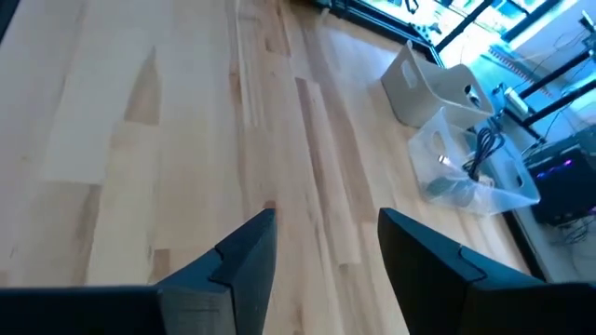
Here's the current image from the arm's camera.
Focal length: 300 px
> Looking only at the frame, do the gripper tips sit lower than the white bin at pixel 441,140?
Yes.
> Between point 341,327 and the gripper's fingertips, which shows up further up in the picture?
The gripper's fingertips are further up in the picture.
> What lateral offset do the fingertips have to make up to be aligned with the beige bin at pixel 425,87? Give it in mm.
184mm right, roughly.
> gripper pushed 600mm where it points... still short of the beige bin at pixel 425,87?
no
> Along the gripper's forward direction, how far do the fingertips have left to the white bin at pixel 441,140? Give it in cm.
34cm in the pointing direction.
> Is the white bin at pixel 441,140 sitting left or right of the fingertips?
Hmm, right.
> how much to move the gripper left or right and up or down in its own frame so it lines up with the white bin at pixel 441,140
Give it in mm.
It's 197mm right and 67mm down.
